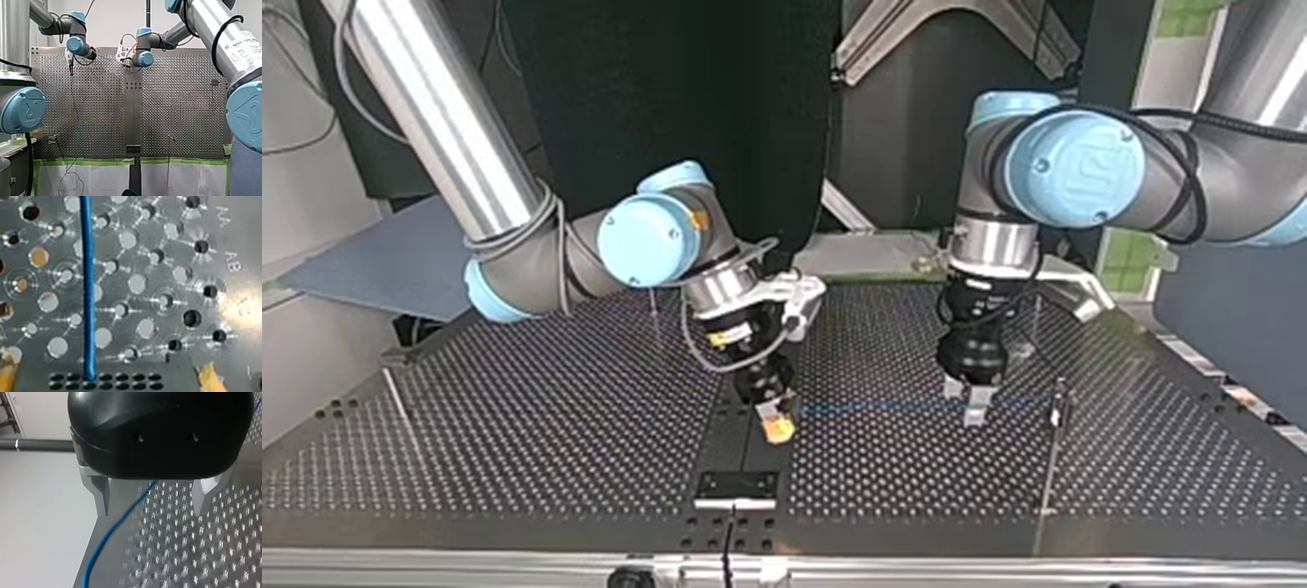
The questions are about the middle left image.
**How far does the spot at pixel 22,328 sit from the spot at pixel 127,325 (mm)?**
46

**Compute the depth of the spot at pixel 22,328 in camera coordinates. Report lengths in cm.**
23

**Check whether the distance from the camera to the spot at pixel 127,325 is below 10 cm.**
No.

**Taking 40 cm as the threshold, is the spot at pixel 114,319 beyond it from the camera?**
No.

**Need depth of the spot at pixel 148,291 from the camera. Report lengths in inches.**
9

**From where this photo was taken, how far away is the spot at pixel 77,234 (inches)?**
9

